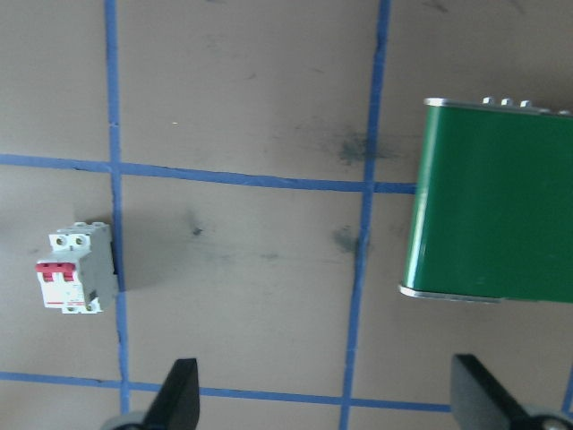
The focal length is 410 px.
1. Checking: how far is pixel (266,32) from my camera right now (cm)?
approximately 36.9 centimeters
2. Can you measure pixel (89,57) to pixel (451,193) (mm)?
approximately 339 millimeters
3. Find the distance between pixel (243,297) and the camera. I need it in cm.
approximately 42.6 centimeters
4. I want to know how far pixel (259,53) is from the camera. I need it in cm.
approximately 37.3 centimeters
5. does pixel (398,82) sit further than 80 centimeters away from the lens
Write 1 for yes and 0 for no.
0
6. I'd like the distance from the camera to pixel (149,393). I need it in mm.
approximately 455 millimeters
